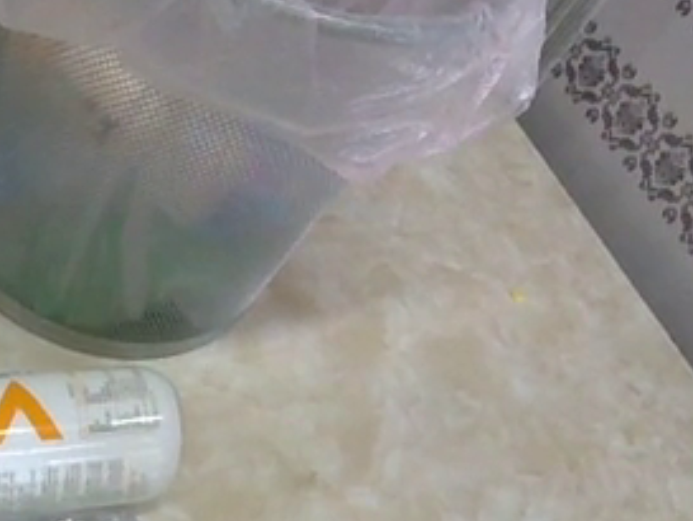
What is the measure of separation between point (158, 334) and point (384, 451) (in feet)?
0.52

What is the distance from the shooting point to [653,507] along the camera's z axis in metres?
0.71

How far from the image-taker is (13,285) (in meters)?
0.55

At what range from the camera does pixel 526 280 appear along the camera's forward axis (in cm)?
79.9

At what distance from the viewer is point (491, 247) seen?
805mm

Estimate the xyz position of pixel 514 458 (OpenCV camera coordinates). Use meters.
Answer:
(0.110, 0.129, 0.675)

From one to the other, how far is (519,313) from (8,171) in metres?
0.41

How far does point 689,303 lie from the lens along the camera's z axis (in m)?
0.86

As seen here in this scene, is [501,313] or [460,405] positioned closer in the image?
[460,405]

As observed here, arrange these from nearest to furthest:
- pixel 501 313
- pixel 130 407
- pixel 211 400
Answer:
pixel 130 407, pixel 211 400, pixel 501 313

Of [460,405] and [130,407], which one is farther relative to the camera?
[460,405]

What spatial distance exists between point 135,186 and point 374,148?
4.62 inches

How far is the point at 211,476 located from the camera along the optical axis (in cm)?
56.6

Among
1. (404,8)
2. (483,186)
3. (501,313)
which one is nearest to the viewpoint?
(404,8)

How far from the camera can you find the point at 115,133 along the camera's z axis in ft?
1.47

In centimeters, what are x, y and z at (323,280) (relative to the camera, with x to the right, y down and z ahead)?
(-1.6, 1.3, 69.7)

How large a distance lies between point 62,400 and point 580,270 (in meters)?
0.49

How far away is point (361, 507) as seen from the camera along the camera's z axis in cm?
59.8

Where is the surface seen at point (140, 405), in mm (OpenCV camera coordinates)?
(-99, 69, 489)

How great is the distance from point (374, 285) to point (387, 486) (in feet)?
0.51

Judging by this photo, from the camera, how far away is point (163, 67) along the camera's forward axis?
0.39 meters

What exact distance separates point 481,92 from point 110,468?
24.6cm

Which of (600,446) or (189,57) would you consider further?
(600,446)
